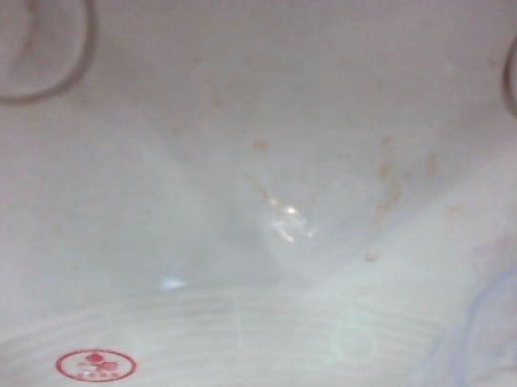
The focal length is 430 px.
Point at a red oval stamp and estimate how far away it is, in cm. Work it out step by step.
Location: (88, 365)
Edge pixels: (56, 365), (135, 365)
Span in the image = 135 - 56 = 79 px
Real span ≈ 2.7 cm
Depth = focal length · real span / span in the image = 430 · 2.7 / 79 = 14.7 cm
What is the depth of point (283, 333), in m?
0.146
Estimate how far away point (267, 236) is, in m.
0.109
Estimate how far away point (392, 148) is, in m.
0.091
